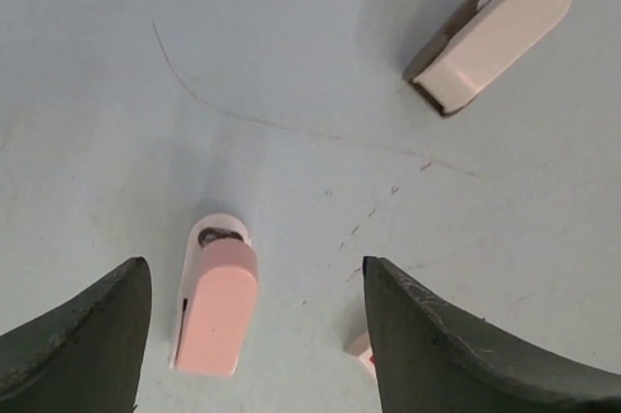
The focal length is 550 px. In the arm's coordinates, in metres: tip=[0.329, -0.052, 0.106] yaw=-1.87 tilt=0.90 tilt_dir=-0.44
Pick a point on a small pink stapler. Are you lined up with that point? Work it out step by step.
Small pink stapler: pixel (219, 283)
Going straight down, the gripper lands at: (236, 258)
Gap right in the image ≈ -0.006 m
Gap up in the image ≈ -0.009 m
Image right, in the arm's axes = (cos(yaw), sin(yaw)) = (cos(-1.87), sin(-1.87)) = (-0.295, -0.956)
Image up, in the arm's axes = (-sin(yaw), cos(yaw)) = (0.956, -0.295)
Move = gap right · image right + gap up · image up = -0.006 · (-0.295, -0.956) + (-0.009) · (0.956, -0.295) = (-0.007, 0.008) m
Target = tip + move = (0.329, -0.052) + (-0.007, 0.008) = (0.322, -0.044) m
Distance to move = √((-0.007)² + 0.008²) = 0.011 m
Lined up (within 0.02 m)? 0.011 < 0.02, so yes
